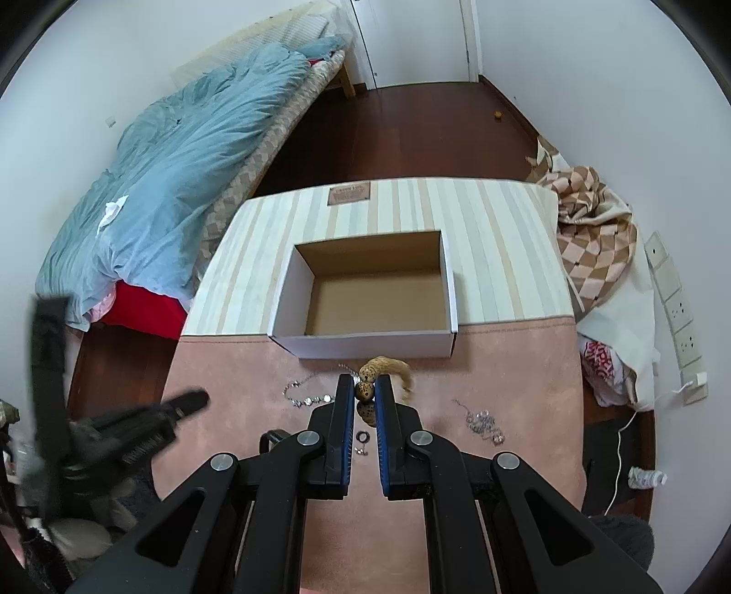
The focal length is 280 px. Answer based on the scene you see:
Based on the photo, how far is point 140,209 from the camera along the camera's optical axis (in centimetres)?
39.4

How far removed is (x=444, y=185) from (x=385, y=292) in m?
0.222

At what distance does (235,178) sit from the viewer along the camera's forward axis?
0.594 m

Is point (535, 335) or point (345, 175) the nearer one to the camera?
point (535, 335)

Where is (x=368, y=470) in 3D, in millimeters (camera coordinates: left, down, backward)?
(-5, 162, -253)

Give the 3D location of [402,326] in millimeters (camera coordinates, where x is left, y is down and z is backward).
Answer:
(-44, 17, -316)

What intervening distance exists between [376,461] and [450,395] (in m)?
0.102

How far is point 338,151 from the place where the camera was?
1350 mm

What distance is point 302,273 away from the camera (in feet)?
1.130

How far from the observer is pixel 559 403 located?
9.21 inches

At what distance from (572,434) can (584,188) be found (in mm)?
696

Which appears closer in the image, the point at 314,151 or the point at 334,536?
the point at 334,536

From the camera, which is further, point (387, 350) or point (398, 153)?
point (398, 153)

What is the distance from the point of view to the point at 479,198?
1.267ft

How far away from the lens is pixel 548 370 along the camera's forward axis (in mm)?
254

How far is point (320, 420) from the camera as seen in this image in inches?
3.52

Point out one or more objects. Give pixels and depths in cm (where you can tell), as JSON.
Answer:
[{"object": "bed", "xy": [182, 160], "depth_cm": 46.1}, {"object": "band", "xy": [270, 437]}, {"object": "checked cloth", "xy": [589, 228], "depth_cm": 55.9}, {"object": "silver necklace", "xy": [307, 400]}, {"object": "open white box", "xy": [365, 341], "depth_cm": 26.4}, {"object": "tangled silver chain", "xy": [484, 420]}]

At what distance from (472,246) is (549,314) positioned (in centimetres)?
13.4
